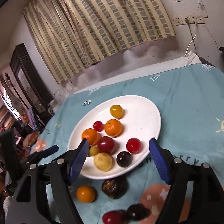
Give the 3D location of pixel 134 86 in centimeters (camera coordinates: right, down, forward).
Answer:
(8.7, -10.1, 40.8)

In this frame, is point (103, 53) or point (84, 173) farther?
point (103, 53)

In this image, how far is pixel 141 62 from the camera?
927 mm

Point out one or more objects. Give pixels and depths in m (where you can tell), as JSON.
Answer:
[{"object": "dark plum", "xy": [123, 159], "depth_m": 0.177}, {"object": "small yellow-green fruit", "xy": [94, 151], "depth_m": 0.227}, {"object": "red plum", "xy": [114, 217]}, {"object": "dark wrinkled fruit", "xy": [115, 188], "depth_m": 0.144}, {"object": "white oval plate", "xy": [143, 110], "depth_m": 0.267}]

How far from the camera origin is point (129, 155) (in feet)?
0.61

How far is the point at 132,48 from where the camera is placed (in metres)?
0.86

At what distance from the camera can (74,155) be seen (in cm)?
8.4

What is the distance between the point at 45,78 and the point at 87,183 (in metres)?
1.68

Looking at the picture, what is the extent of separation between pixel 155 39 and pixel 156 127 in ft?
2.48

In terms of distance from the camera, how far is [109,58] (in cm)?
98.3

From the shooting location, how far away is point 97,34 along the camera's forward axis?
722 mm

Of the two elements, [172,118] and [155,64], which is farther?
[155,64]

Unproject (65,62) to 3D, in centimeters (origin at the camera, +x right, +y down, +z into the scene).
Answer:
(-54.8, -56.9, 106.9)

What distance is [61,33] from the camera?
0.77 metres

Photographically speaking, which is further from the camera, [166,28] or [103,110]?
[166,28]

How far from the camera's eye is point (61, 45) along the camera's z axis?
0.97 meters

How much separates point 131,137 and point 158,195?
0.471 ft

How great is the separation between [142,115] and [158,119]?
0.06m
